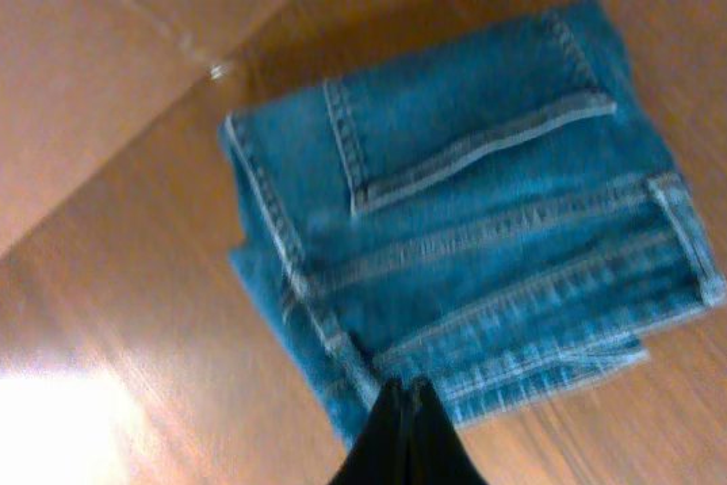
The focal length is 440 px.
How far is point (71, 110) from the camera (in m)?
0.322
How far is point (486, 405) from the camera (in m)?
0.236
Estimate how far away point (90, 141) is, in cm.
31.9
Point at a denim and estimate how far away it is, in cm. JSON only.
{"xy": [470, 252], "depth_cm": 22.8}
